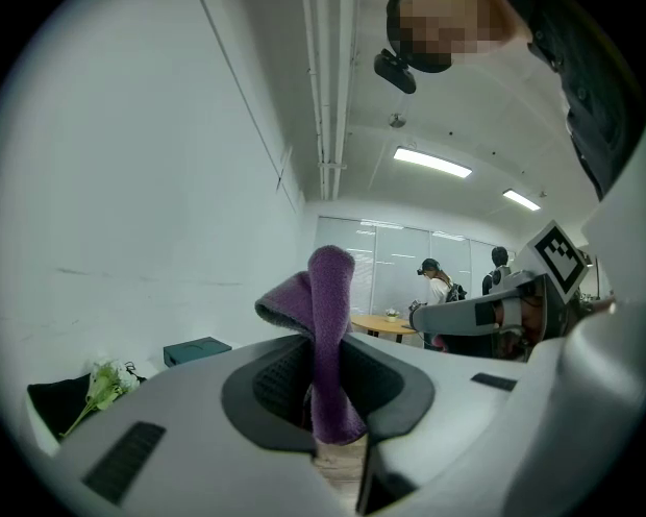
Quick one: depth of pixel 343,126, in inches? 51.4
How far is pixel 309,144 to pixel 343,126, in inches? 35.9
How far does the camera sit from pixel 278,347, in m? 0.078
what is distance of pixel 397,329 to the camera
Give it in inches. 60.4
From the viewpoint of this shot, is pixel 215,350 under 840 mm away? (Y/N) Y
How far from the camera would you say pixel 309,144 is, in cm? 203.8
